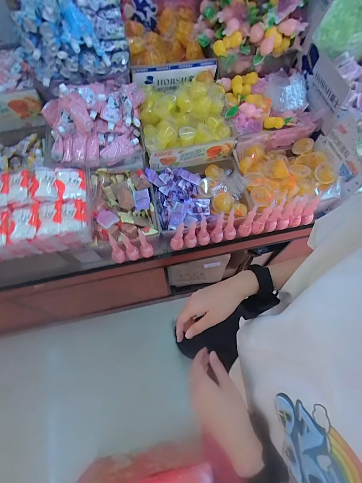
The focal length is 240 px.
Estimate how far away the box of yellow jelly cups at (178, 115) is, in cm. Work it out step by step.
Edges: (176, 64), (194, 165)
Actual size ~ 34.3 cm
Size in the image = sqrt((194 - 176)**2 + (165 - 64)**2) = 103 px
Distance = focal length * actual size / size in the image = 240 * 34.3 / 103 = 79.9 cm
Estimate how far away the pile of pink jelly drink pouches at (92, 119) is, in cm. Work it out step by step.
Edges: (47, 123), (140, 123)
Actual size ~ 28.6 cm
Size in the image = 140 - 47 = 93 px
Distance = focal length * actual size / size in the image = 240 * 28.6 / 93 = 73.8 cm
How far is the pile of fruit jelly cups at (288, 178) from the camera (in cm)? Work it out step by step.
Edges: (244, 179), (332, 165)
Actual size ~ 31.0 cm
Size in the image = sqrt((332 - 244)**2 + (179 - 165)**2) = 89 px
Distance = focal length * actual size / size in the image = 240 * 31.0 / 89 = 83.6 cm
